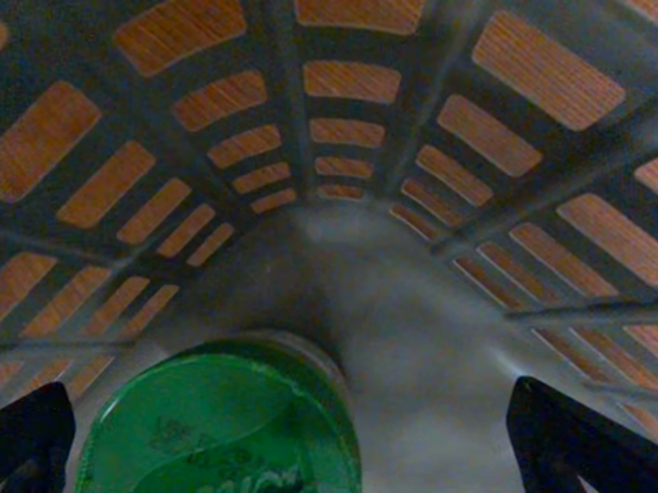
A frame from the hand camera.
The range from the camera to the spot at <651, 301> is 4.3in.
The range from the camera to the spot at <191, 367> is 3.9in.
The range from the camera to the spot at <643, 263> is 3.9in.
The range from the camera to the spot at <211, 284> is 7.1in.
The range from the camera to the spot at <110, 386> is 6.8in.
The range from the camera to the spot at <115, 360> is 6.8in.
